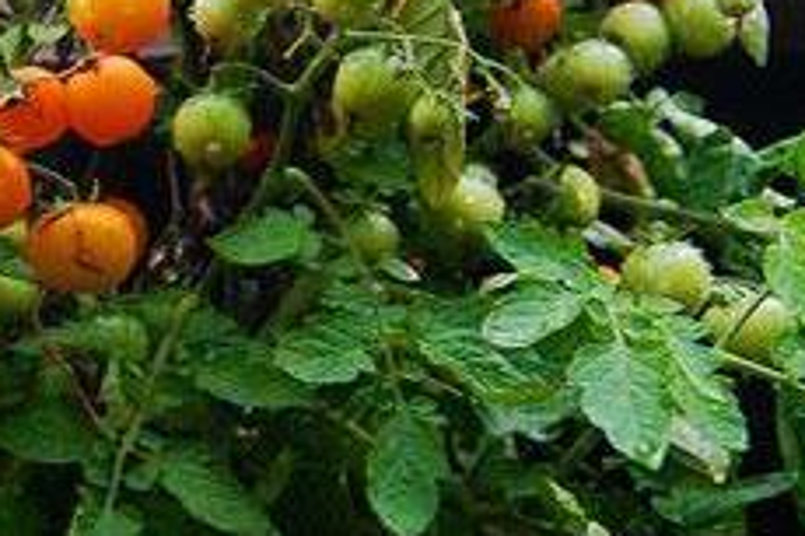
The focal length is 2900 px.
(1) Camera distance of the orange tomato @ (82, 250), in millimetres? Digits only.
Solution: 761
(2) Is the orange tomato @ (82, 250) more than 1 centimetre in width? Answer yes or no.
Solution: yes
